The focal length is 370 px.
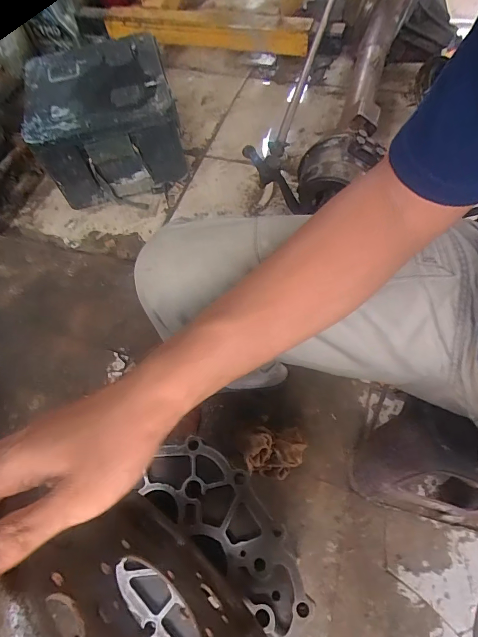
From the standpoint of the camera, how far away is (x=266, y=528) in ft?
1.396

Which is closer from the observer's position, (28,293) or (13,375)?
(13,375)

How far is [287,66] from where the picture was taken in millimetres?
1176

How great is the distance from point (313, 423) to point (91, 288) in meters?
0.600

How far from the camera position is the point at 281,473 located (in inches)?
26.44

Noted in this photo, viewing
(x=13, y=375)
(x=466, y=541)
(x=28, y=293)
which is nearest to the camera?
(x=466, y=541)

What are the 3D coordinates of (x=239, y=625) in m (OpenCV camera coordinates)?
(0.001, 0.295, 0.350)

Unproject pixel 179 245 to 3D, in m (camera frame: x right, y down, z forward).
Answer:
(-0.051, -0.063, 0.312)

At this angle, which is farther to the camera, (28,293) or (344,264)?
(28,293)

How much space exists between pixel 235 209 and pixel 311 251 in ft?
2.582

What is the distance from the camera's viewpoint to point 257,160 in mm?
864

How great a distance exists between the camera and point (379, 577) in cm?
60.2

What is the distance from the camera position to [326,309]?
26.3 cm

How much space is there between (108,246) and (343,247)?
0.826m

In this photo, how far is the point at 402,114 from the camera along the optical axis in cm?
115.2

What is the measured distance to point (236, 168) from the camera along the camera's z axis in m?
1.070

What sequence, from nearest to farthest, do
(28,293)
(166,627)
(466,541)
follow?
(166,627)
(466,541)
(28,293)

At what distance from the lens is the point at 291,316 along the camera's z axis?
0.253 meters

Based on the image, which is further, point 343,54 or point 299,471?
point 343,54

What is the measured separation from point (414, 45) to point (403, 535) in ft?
4.277

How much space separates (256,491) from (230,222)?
20.64 inches

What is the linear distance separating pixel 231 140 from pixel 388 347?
3.122 ft

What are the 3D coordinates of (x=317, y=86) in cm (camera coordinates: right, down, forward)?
(25.6, -75.8, 119.3)
